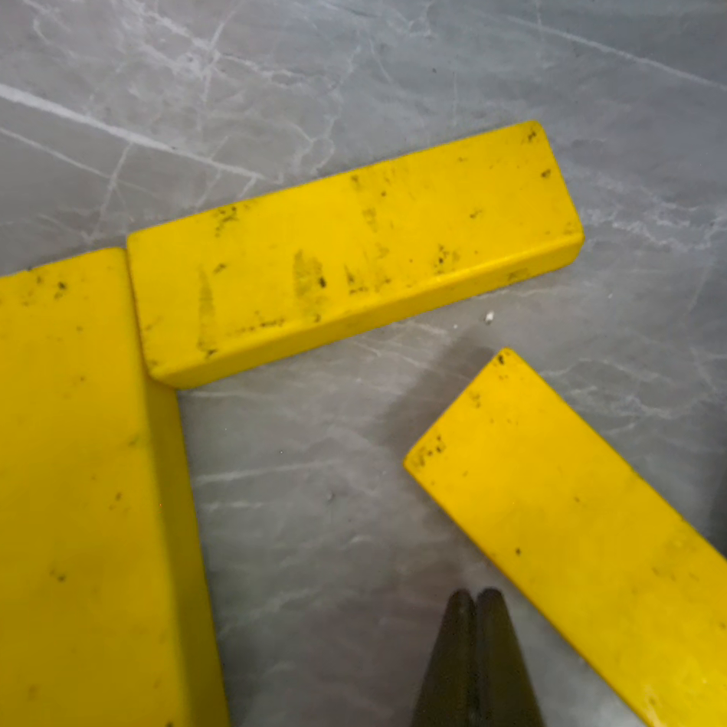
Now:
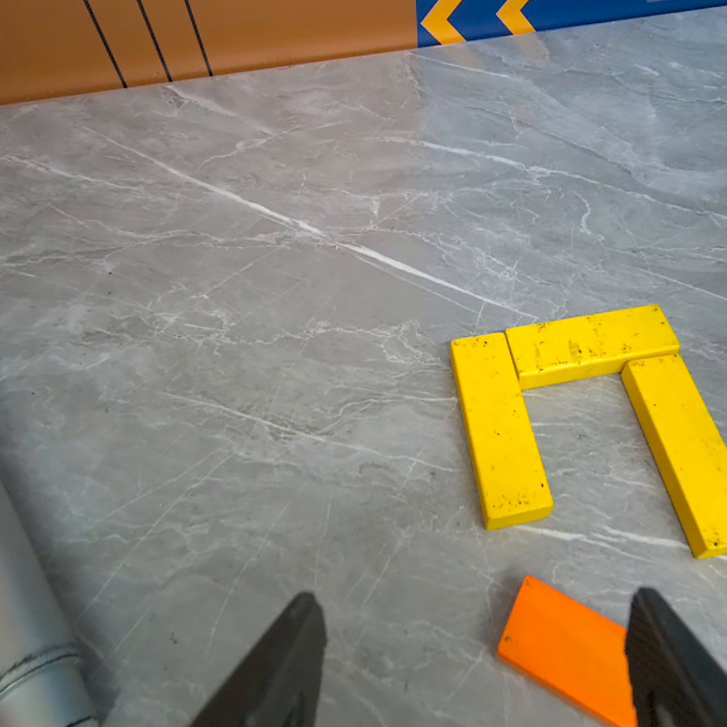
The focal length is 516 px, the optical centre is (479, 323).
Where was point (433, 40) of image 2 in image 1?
out of view
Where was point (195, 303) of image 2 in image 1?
out of view
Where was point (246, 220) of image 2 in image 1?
out of view
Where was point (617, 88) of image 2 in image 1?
out of view
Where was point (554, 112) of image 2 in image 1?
out of view
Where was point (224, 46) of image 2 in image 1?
out of view
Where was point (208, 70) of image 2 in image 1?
out of view
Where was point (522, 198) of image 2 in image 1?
out of view
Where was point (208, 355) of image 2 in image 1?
out of view
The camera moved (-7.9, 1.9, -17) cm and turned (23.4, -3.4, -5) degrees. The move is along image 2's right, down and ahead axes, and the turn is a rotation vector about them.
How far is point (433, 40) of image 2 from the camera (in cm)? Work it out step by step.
Same point in image 1: out of view, so can't triangulate
Depth by eye ~ 54.4 cm
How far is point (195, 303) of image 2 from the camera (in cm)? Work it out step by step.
Same point in image 1: out of view, so can't triangulate
Depth by eye ~ 29.7 cm
